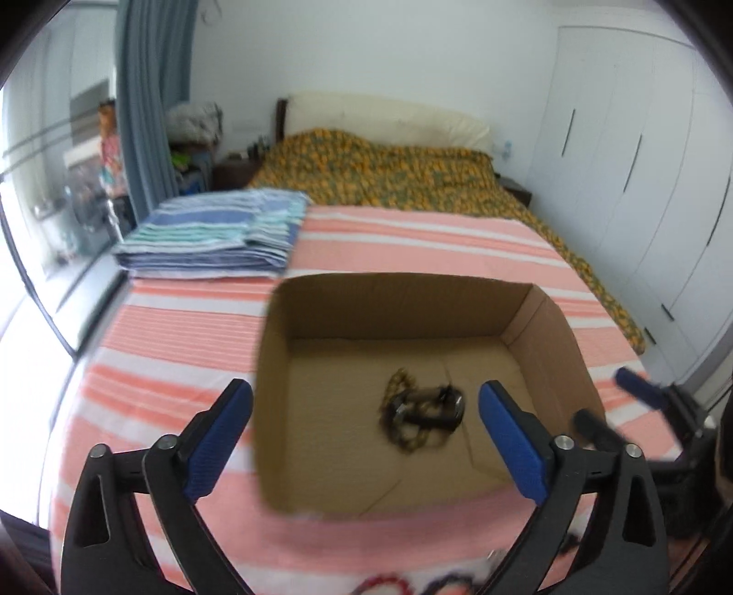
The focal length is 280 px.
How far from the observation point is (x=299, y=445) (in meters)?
0.226

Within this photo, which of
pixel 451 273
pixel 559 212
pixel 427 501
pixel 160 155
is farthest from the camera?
pixel 559 212

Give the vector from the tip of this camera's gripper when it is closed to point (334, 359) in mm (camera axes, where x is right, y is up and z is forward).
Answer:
(-32, -26, 168)

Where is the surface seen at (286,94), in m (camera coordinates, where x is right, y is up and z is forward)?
(-0.612, 1.636, 1.714)

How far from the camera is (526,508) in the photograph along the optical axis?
18.5 centimetres

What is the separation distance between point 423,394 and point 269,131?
7.836 ft

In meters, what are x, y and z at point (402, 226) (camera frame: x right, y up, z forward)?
(0.078, 0.155, 0.553)

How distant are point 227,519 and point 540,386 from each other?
1.133ft

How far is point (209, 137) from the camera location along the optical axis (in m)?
1.643

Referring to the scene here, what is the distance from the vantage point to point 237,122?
5.965 ft

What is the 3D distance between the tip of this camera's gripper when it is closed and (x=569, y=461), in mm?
96

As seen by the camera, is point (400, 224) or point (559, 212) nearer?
point (400, 224)

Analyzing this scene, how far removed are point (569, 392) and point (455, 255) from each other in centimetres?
32.7

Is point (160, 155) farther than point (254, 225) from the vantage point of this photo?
Yes

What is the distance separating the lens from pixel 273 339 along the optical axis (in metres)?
0.231

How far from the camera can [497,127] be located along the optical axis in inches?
78.30

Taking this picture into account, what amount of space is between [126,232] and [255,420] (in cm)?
177.1

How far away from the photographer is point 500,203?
1.626 meters

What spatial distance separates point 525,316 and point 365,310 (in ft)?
0.652

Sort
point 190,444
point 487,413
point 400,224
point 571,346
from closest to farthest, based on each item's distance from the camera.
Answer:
1. point 190,444
2. point 487,413
3. point 571,346
4. point 400,224

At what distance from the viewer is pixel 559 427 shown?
229 mm

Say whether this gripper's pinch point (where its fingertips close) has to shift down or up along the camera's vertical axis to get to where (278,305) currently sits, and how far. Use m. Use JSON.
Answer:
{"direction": "up", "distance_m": 0.032}

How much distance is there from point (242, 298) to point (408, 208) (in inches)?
46.17

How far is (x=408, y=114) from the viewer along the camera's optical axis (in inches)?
70.87

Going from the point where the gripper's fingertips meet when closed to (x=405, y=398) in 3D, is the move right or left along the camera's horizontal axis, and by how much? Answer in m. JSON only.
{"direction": "right", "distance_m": 0.038}

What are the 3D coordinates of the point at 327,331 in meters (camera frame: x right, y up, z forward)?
(-0.039, -0.030, 0.301)
